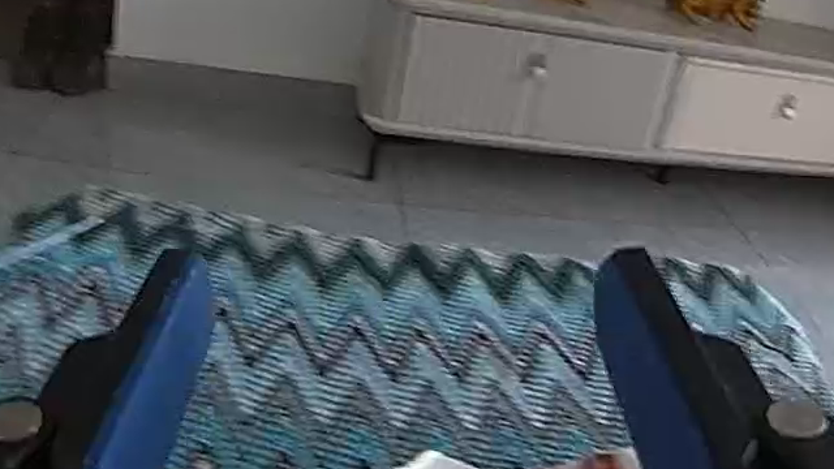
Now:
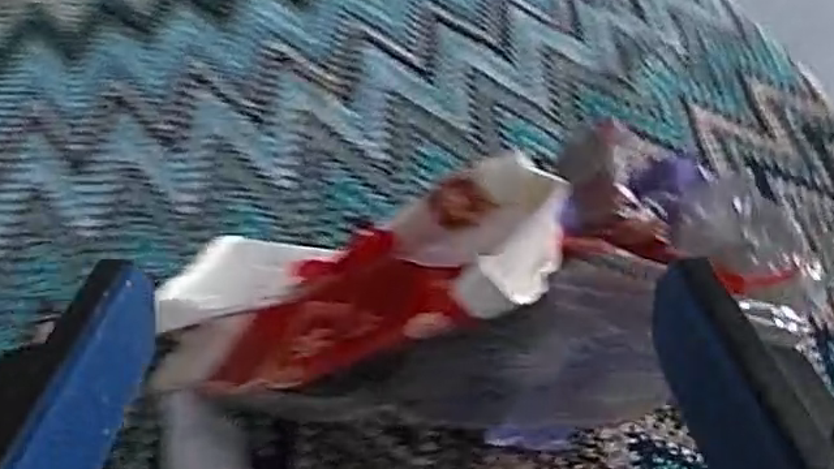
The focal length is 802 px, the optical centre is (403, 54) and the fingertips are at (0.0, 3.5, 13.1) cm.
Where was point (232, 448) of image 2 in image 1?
out of view
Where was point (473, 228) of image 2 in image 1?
out of view
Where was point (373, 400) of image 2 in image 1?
out of view
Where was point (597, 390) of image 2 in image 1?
out of view
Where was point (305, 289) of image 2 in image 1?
out of view
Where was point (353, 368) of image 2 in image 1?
out of view
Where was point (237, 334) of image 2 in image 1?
out of view
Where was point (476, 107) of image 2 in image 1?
[613, 407]
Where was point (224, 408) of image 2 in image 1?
out of view
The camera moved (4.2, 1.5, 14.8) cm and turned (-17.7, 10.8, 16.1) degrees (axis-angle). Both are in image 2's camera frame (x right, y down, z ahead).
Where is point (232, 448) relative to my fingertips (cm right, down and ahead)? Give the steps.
Match in image 1: out of view, so can't triangulate
Depth ~ 22.4 cm
Right of the camera ~ -5.3 cm
Down from the camera ~ 12.3 cm
Offset = (right, down, depth) - fingertips = (-5.3, 12.3, 22.4) - (0.0, 3.5, 13.1) = (-5.3, 8.8, 9.3) cm
Would closing now pinch that exact spot? no
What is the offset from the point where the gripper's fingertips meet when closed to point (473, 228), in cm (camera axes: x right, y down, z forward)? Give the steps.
Match in image 1: out of view, so can't triangulate
Depth ~ 21.6 cm
Right of the camera = (x - centre x) * depth / focal length = (473 - 403) * 21.6 / 802 = 1.9 cm
Down from the camera = (y - centre y) * depth / focal length = (228 - 54) * 21.6 / 802 = 4.7 cm
Offset = (right, down, depth) - fingertips = (1.9, 4.7, 21.6) - (0.0, 3.5, 13.1) = (1.9, 1.2, 8.5) cm
Would closing now pinch that exact spot? no
